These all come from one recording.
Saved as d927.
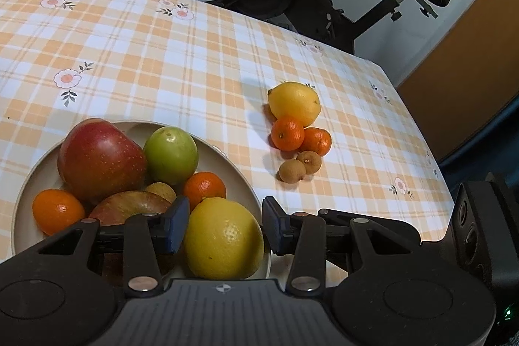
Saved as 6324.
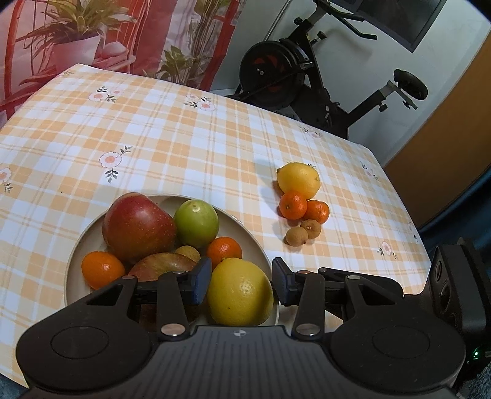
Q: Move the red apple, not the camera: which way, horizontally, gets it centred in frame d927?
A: Right
